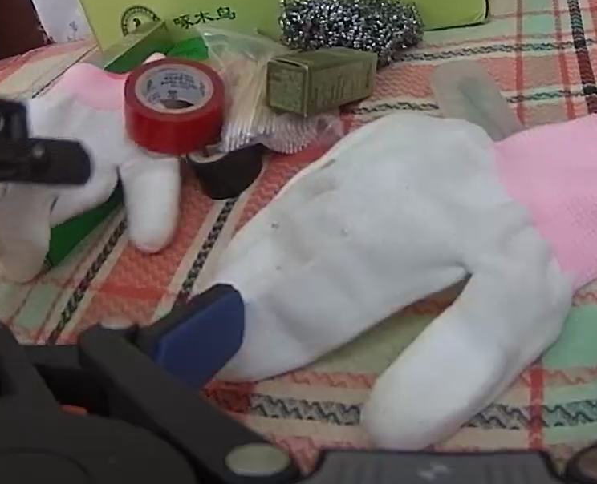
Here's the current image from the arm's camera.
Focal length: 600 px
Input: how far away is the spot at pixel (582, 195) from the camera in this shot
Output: Its depth is about 167 mm.
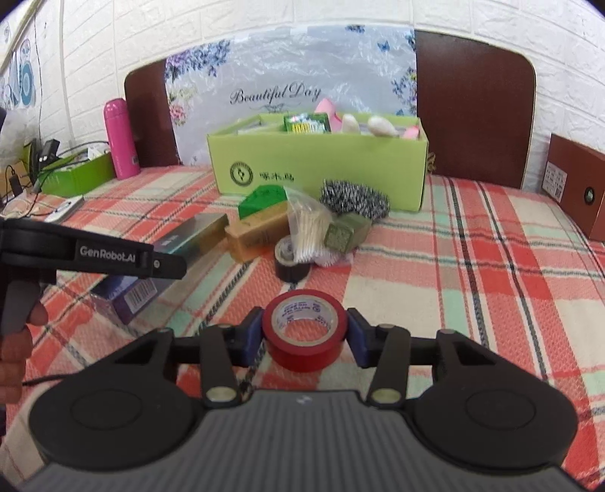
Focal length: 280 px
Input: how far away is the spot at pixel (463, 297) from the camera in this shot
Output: Its depth is about 203 mm.
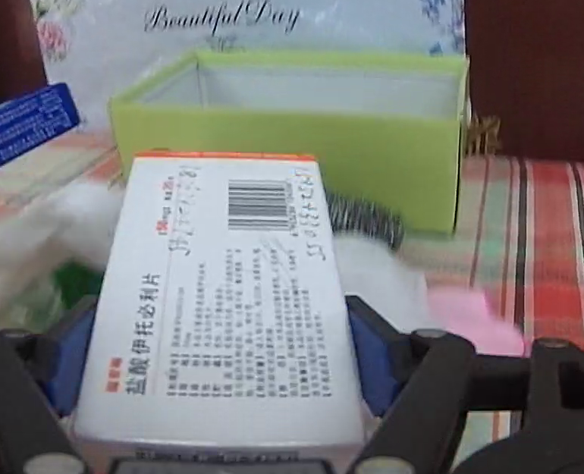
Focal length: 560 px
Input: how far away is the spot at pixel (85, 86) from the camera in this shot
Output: Its depth is about 617 mm.
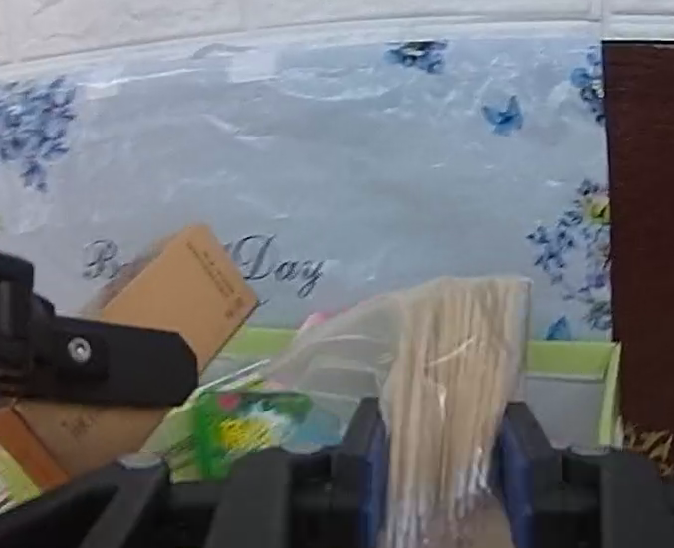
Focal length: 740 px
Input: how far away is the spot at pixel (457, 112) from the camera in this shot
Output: Its depth is about 358 mm.
